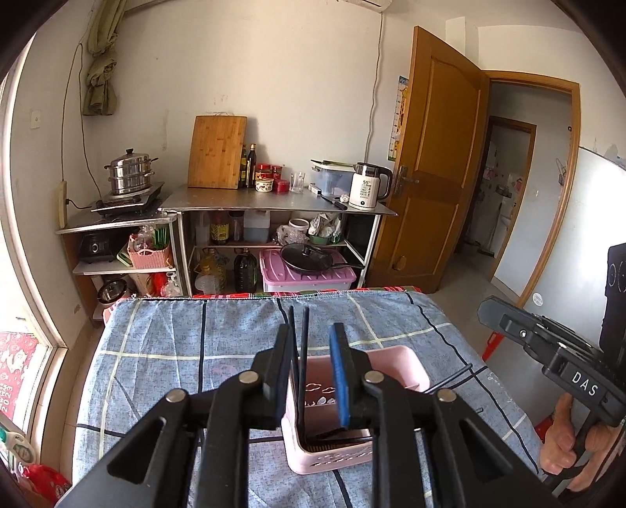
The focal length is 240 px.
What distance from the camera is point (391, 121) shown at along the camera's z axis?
140.0 cm

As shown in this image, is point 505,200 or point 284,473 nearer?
point 284,473

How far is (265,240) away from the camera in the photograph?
1.446 metres

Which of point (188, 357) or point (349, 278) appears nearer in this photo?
point (188, 357)

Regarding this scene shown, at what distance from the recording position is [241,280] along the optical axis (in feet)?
5.080

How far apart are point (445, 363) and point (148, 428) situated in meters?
0.494

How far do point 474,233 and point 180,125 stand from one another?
12.309 feet

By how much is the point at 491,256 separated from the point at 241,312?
13.358ft

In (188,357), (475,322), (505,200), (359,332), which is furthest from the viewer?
(505,200)

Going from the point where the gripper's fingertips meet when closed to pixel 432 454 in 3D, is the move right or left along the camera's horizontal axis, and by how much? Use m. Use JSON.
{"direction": "right", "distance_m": 0.036}

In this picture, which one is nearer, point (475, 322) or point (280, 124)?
point (280, 124)

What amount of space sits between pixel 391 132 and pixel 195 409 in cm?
182.0

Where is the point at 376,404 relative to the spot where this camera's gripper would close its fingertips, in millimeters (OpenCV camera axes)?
(22, 9, -64)

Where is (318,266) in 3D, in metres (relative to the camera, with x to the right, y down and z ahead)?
(0.050, -0.012, 1.312)

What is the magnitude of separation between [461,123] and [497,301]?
5.454 ft

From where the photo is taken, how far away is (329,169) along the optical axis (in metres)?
1.260

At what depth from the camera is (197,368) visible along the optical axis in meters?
0.334

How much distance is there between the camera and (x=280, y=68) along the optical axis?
105.0 cm

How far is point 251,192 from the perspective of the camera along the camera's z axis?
1254mm

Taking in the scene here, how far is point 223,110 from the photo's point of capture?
1.107 meters

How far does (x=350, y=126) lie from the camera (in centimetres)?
135.6

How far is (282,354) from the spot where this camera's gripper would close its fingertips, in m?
0.036

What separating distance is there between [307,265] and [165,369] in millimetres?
1014

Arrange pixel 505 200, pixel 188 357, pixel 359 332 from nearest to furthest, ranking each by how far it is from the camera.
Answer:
pixel 188 357 → pixel 359 332 → pixel 505 200

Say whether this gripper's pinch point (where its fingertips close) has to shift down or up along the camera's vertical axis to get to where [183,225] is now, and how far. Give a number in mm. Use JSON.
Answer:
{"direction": "up", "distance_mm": 235}

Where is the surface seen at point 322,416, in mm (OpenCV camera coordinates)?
(14, 150, 211)

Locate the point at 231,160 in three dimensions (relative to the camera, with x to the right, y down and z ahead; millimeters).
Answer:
(-444, -615, 1216)
